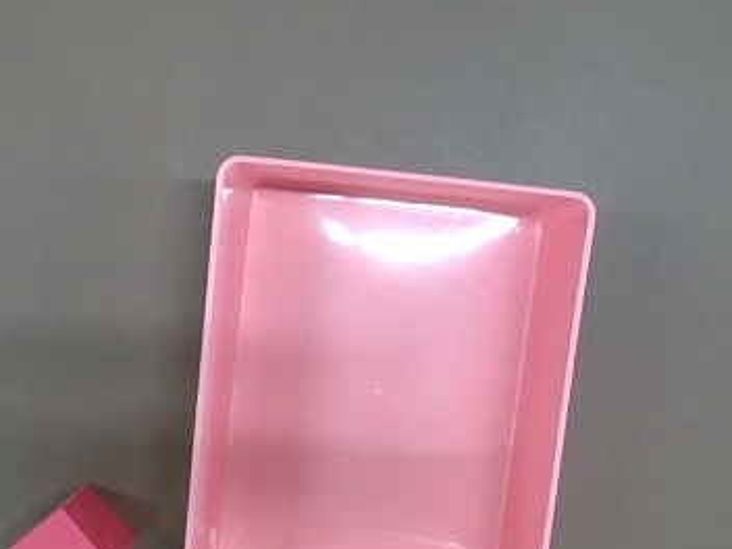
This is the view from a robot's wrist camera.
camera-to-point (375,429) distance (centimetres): 61.3
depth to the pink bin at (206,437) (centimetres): 54.5
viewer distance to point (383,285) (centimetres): 60.7
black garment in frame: no
